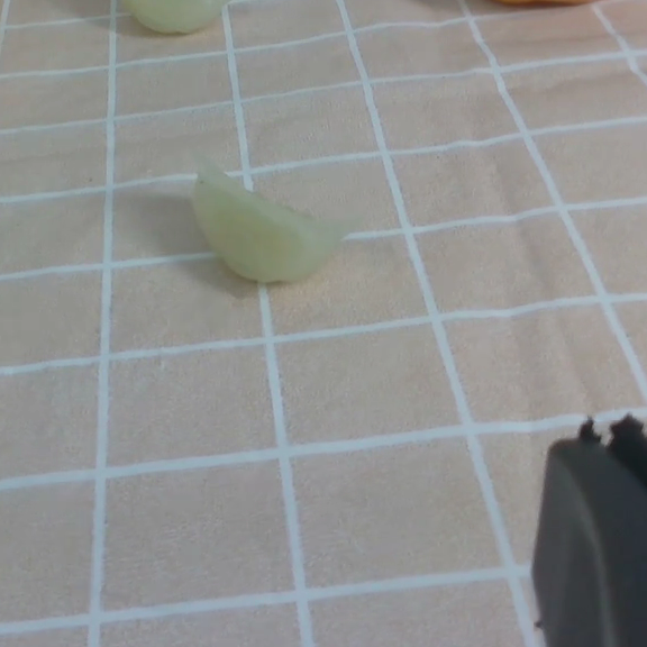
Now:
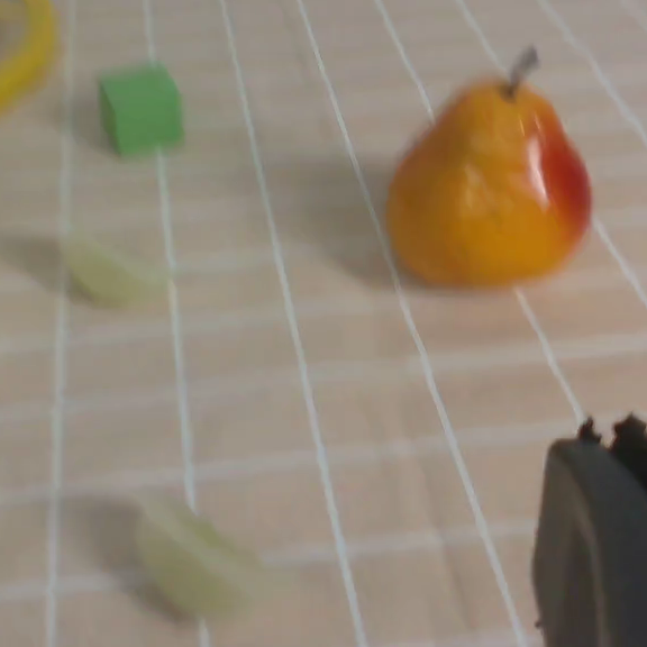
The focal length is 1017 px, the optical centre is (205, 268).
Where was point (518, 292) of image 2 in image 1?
[594, 8]
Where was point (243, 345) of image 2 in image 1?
[302, 63]
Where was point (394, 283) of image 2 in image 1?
[461, 5]
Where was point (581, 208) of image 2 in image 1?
out of view
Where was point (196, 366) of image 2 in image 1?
[253, 82]
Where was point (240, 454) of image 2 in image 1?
[300, 152]
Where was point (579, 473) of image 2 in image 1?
on the gripper
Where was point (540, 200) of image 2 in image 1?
out of view
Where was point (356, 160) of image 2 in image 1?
out of view
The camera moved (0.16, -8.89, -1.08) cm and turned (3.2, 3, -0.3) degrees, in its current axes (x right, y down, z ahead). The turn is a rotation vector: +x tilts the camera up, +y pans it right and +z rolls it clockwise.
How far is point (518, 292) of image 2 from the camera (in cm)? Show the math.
Match in image 1: (594, 8)
Lens distortion: small
Without the rotation = (594, 8) rotated by (-3.2, -3, 0.3) degrees = (531, 74)
Disparity in y = 74 - 292 = -218 px
Pixels from centre = 74 - 268 = -194 px
Depth = (focal length * move down - pixels from centre * move ahead) / disparity = (1017 * (-8.89) - (-194) * (-1.08)) / (-218) = (-9041.13 - 209.52) / (-218) = -9250.65 / (-218) = 42.4 cm
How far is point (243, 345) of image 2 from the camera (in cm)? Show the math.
Match in image 1: (302, 63)
Lens distortion: small
Without the rotation = (302, 63) rotated by (-3.2, -3, 0.3) degrees = (249, 123)
Disparity in y = 123 - 345 = -222 px
Pixels from centre = 123 - 268 = -145 px
Depth = (focal length * move down - pixels from centre * move ahead) / disparity = (1017 * (-8.89) - (-145) * (-1.08)) / (-222) = (-9041.13 - 156.6) / (-222) = -9197.73 / (-222) = 41.4 cm
